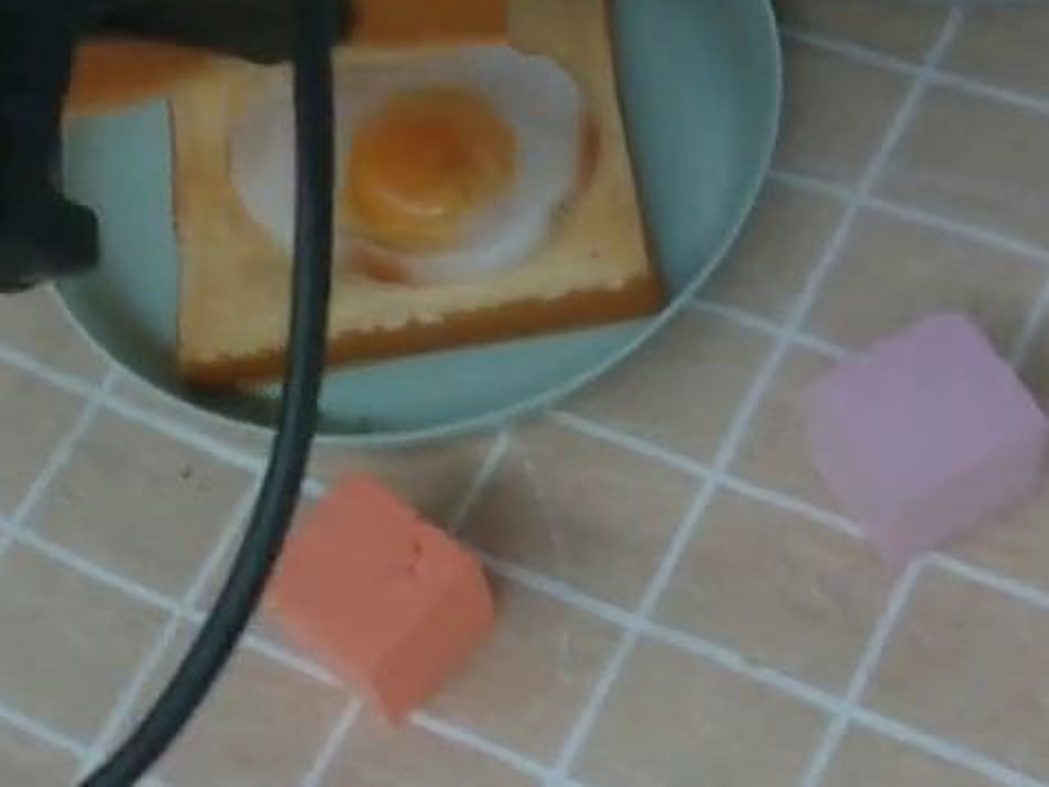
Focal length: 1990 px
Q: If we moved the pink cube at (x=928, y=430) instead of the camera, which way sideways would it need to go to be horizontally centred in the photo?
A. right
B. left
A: B.
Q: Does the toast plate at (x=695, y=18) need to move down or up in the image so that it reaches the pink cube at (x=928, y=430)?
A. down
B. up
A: A.
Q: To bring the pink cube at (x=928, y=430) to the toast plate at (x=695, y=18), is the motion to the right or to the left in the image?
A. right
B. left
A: B.
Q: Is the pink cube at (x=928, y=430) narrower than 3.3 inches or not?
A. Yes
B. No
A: A.
